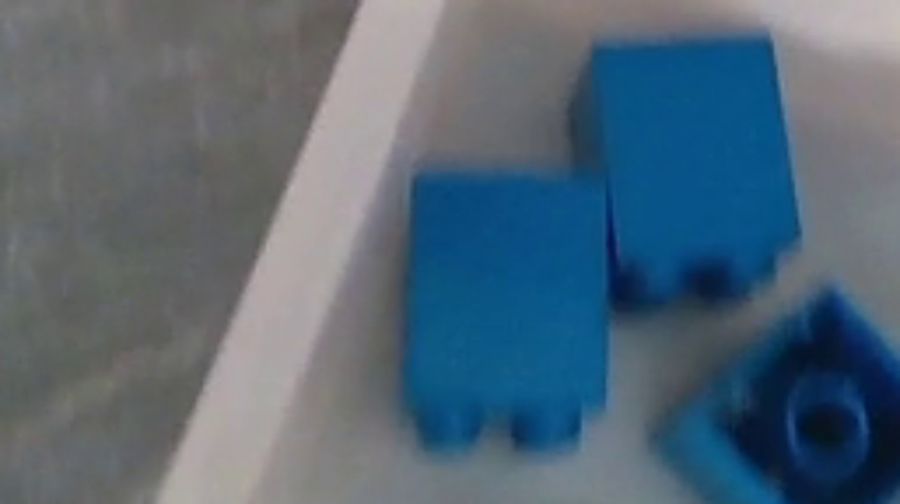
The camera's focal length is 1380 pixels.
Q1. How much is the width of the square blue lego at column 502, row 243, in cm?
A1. 3.1 cm

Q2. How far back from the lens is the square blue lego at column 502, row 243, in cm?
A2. 21.9 cm

